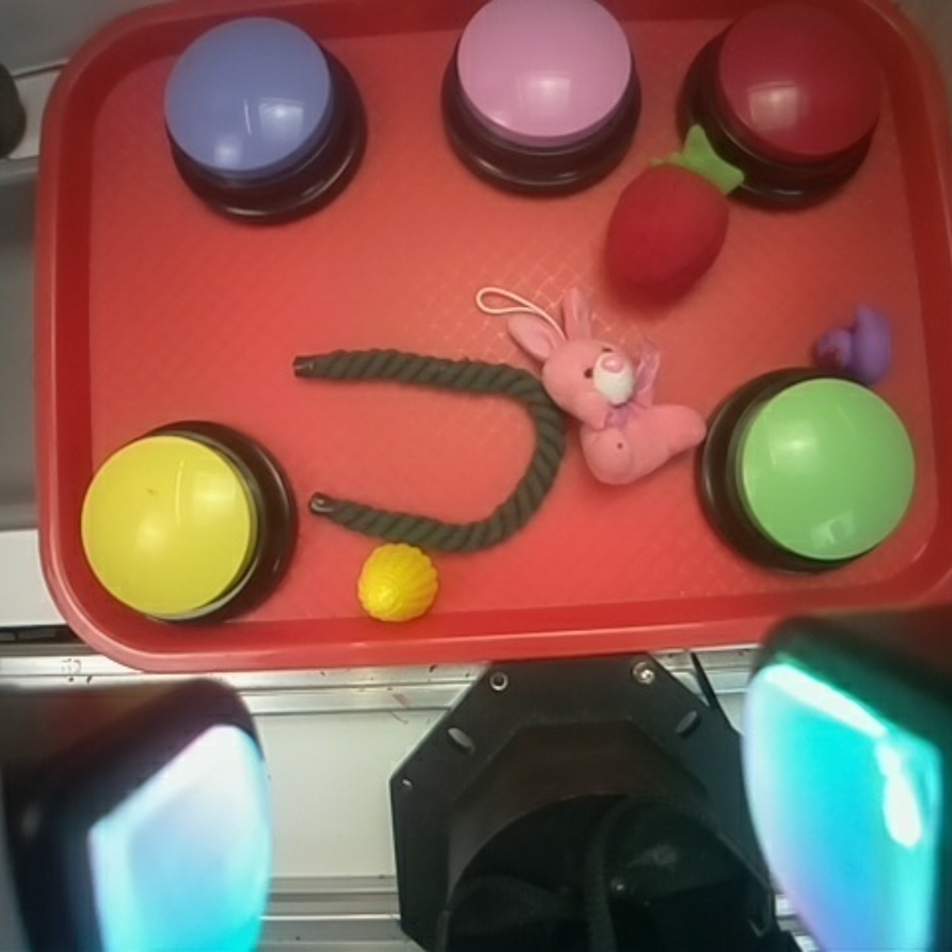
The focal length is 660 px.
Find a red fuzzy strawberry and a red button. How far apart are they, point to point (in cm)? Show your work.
Red fuzzy strawberry: at (669, 229), depth ≈ 24.4 cm
Red button: at (798, 80), depth ≈ 25.3 cm
Difference in the image plane ≈ 8.8 cm
Depth difference = 25.3 - 24.4 = 0.9 cm
Straight-line distance = √(difference in the image plane² + depth difference²) = √(8.8² + 0.9²) = 8.8 cm
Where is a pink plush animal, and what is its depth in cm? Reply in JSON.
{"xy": [609, 397], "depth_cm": 25.1}
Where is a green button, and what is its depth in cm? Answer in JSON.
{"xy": [824, 467], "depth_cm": 24.9}
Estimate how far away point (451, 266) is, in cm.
28.3
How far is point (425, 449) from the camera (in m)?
0.280
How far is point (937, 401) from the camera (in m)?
0.286
